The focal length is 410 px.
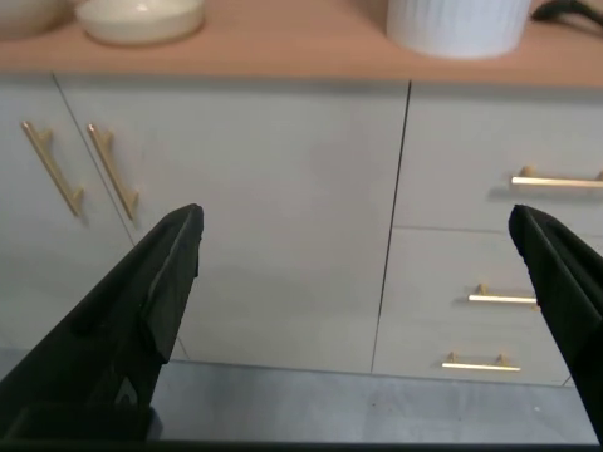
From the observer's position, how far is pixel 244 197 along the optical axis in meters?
0.514

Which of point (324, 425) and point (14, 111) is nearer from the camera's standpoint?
point (14, 111)

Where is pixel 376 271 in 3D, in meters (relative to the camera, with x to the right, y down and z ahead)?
(0.108, 0.066, 0.580)

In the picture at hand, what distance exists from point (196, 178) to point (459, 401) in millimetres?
695

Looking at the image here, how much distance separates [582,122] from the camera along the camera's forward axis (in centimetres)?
39.2

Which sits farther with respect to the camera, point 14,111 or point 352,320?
point 352,320

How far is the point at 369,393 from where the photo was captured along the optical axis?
846 millimetres

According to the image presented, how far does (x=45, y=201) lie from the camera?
0.561m

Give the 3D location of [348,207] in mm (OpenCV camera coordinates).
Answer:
(59, -22, 504)

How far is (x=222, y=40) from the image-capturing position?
1.337ft

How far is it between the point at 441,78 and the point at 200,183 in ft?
0.982

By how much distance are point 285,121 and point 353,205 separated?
13.5 centimetres

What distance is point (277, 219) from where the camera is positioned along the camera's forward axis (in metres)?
0.533

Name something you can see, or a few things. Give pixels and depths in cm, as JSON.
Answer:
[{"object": "white ribbed pot", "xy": [456, 25], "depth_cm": 34.6}]

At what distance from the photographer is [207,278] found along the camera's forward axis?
2.102 feet

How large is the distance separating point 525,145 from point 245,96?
29.6cm

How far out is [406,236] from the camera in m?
0.526
